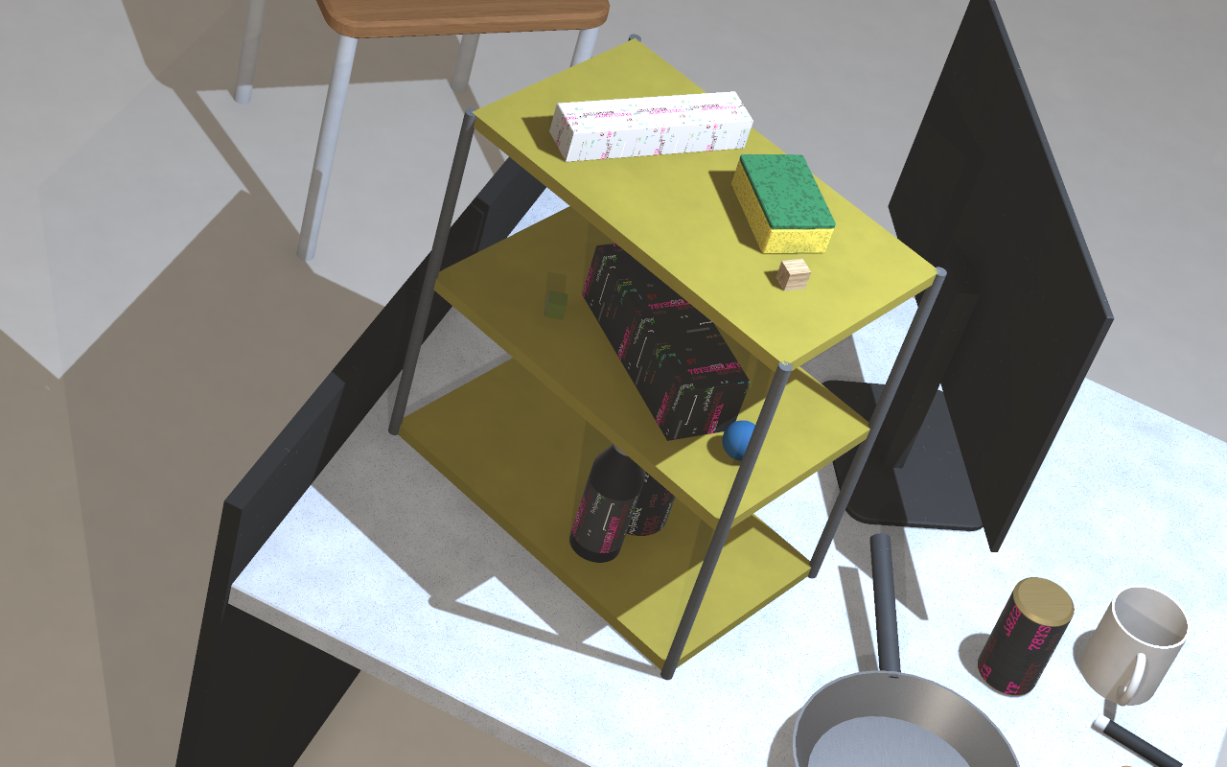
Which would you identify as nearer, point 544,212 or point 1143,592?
point 1143,592

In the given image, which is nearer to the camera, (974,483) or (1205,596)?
(974,483)

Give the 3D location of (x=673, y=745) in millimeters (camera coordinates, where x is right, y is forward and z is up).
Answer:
(59, 2516, -359)

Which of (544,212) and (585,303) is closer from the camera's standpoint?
(585,303)

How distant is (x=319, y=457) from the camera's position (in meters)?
2.64

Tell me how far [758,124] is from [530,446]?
1.79 m

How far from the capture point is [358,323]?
3831mm

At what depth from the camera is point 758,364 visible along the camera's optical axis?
260.1 cm

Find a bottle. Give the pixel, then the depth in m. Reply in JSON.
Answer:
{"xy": [607, 506], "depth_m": 2.591}

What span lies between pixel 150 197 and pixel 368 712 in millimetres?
1026

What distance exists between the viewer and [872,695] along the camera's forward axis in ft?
8.51

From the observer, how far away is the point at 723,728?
2547 millimetres

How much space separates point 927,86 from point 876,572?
2.12 m

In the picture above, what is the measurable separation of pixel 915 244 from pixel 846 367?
18.4cm

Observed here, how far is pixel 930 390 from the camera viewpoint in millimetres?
2781

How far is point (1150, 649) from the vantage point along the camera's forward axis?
2.63 metres

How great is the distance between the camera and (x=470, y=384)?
2.79 metres

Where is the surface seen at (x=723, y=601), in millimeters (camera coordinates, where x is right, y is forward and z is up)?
(115, 2650, -228)
